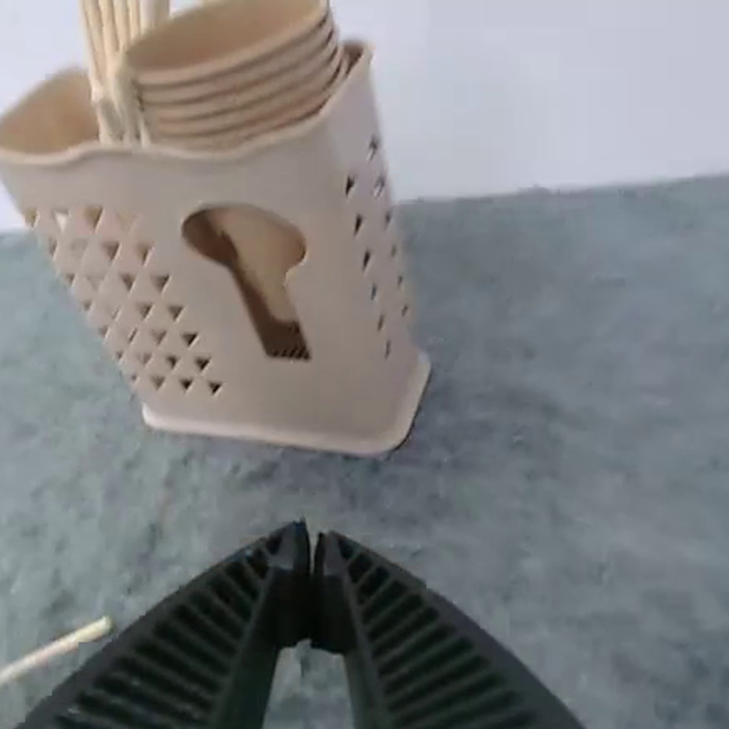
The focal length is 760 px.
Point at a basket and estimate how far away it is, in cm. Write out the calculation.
Location: (228, 285)
Endpoints: (70, 291), (397, 229)
Apparent size = √((397 − 70)² + (291 − 229)²) = 333 px
Actual size ≈ 14.0 cm
Depth = focal length × actual size ÷ apparent size = 760 × 14.0 ÷ 333 = 32.0 cm
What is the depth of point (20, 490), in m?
0.352
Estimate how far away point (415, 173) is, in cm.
47.3
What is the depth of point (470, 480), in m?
0.292
